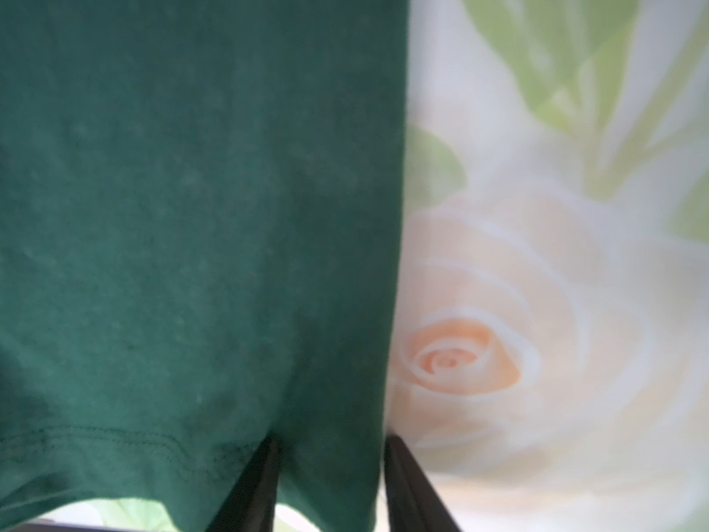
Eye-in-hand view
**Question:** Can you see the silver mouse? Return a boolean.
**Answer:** false

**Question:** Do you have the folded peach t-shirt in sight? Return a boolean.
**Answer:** false

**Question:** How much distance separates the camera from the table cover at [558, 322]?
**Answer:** The table cover at [558, 322] sits about 7.9cm away.

